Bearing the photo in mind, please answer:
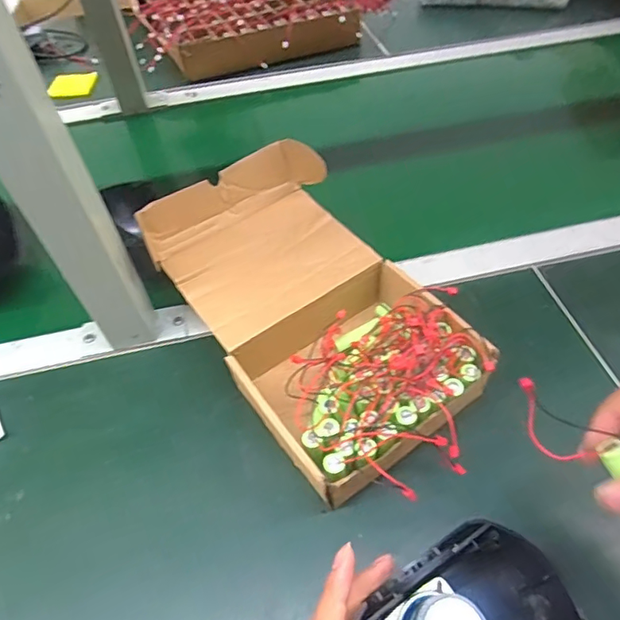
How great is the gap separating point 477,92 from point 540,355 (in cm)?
84.3

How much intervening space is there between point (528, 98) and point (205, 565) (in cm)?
111.1

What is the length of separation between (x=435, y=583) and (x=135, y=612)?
0.20 meters

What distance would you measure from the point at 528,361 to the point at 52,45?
95.5cm

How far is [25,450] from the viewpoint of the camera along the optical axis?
0.40 m

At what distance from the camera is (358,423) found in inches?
13.60

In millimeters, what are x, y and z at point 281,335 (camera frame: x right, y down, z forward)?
(-23, 21, 410)

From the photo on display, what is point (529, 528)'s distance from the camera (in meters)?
0.47

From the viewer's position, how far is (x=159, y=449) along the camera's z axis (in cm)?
40.1

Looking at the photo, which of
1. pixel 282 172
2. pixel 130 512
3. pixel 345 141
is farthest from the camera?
pixel 345 141

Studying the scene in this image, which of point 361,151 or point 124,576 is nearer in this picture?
point 124,576

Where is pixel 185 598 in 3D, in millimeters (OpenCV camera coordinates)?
(-83, 194, 330)

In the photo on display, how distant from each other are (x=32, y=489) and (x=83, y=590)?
9.4 cm

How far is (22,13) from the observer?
6.746 ft

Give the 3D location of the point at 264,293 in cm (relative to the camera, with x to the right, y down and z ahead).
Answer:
(-4.0, -1.4, 43.1)

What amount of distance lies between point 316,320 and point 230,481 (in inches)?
5.77

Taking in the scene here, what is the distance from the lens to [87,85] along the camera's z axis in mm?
780

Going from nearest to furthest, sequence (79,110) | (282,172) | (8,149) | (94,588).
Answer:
(8,149), (94,588), (282,172), (79,110)

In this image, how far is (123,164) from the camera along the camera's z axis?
0.77 metres

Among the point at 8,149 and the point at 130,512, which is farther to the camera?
the point at 130,512

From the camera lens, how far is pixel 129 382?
17.21 inches

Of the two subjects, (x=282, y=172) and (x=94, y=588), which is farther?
(x=282, y=172)

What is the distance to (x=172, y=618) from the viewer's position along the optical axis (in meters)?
0.32
